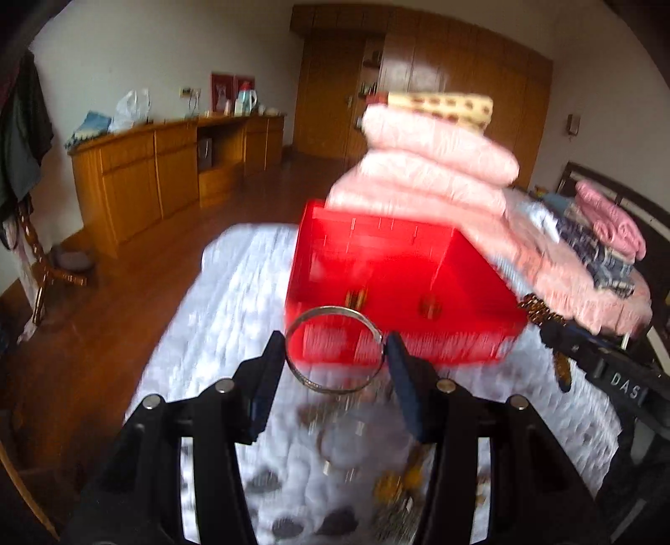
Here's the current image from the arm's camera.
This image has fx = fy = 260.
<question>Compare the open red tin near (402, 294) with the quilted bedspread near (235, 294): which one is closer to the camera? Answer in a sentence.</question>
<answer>It's the quilted bedspread.</answer>
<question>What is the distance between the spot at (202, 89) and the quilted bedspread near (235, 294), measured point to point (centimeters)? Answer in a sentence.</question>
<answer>I'd say 243.9 cm.</answer>
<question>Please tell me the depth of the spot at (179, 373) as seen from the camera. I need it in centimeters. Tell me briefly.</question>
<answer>Close to 18.8 cm.</answer>
